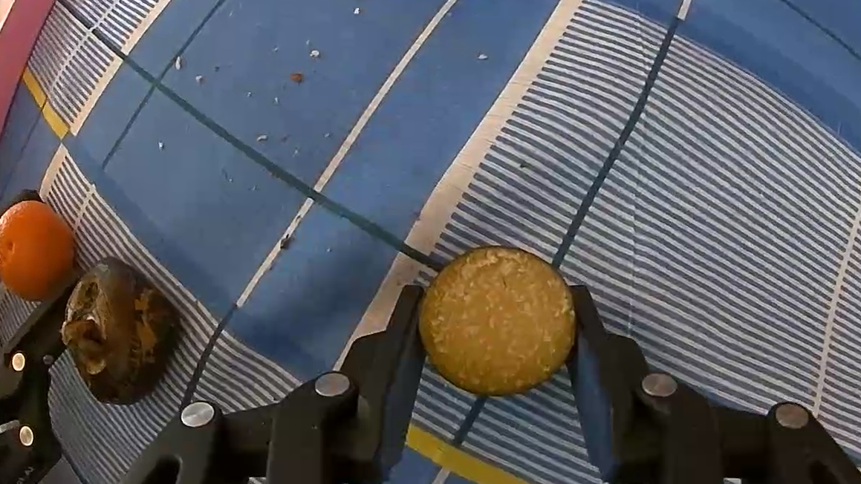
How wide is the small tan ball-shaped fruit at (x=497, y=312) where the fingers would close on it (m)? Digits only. 0.036
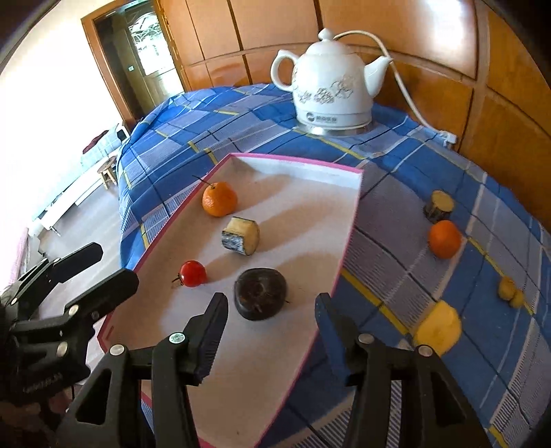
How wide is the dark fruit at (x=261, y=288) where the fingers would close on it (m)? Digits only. 0.041
